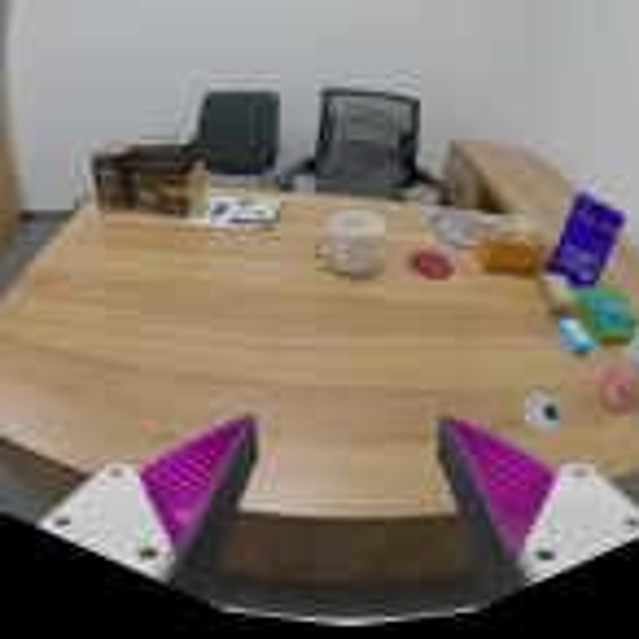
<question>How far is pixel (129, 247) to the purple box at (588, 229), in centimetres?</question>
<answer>95.0 cm</answer>
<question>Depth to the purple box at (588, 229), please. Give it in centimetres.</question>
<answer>63.3 cm</answer>
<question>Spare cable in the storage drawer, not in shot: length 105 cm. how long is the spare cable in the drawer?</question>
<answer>The spare cable is 105 cm long.</answer>
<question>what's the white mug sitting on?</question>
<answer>the wooden table</answer>
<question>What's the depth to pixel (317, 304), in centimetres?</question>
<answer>61.5 cm</answer>
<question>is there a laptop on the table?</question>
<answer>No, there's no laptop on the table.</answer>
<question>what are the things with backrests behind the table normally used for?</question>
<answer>sitting on</answer>
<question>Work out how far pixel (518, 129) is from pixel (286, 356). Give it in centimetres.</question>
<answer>186.1 cm</answer>
